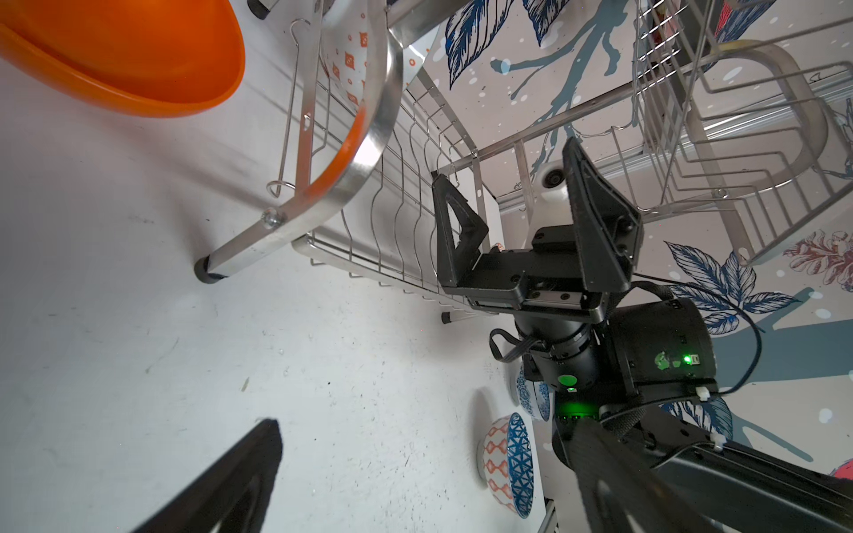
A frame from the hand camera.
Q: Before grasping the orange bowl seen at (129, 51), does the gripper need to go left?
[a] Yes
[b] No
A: a
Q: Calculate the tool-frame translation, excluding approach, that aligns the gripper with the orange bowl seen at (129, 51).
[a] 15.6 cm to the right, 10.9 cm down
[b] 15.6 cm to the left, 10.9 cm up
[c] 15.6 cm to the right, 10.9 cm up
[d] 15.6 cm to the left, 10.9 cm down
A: b
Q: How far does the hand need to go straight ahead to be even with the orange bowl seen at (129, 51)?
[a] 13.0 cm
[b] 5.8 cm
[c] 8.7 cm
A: a
